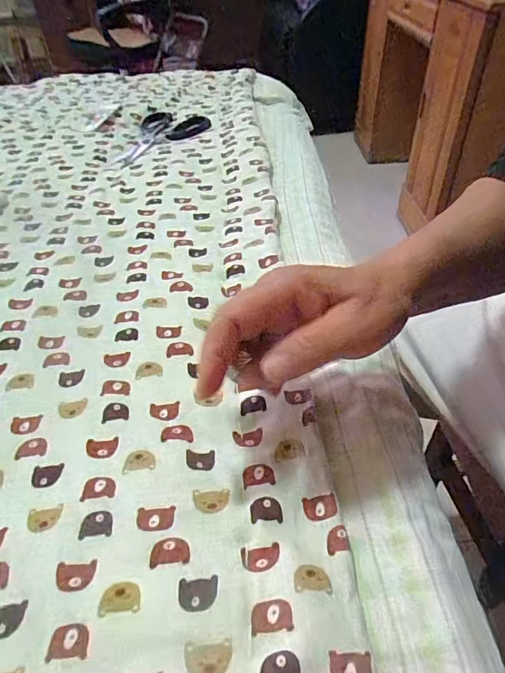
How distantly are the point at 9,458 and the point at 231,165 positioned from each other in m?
0.417

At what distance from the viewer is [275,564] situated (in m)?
0.208

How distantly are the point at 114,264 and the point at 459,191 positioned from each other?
106.7cm

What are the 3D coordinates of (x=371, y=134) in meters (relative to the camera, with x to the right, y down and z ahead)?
(0.468, -0.791, 1.729)

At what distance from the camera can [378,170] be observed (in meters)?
1.873

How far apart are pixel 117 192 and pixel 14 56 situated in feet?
8.083

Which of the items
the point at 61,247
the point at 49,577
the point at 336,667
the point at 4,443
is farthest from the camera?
the point at 61,247

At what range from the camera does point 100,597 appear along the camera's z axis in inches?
7.87

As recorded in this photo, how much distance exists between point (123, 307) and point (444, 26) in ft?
3.698

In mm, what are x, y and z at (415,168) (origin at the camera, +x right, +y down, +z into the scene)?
(493, -507, 1329)

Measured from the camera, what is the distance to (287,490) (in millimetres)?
240

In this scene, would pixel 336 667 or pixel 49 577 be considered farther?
pixel 49 577

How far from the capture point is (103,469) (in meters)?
0.250

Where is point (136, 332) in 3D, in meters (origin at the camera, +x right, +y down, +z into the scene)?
(-0.087, -0.003, 0.331)

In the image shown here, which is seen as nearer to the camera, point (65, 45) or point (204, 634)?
point (204, 634)

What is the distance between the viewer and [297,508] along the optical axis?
234mm

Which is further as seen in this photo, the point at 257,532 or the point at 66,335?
the point at 66,335

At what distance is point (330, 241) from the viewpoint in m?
0.449

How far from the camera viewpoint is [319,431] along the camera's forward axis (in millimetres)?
266

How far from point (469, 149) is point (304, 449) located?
113.0 centimetres

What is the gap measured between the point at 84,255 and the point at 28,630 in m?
0.307

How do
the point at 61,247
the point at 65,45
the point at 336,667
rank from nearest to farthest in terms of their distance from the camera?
the point at 336,667
the point at 61,247
the point at 65,45

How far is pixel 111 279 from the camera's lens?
382 mm
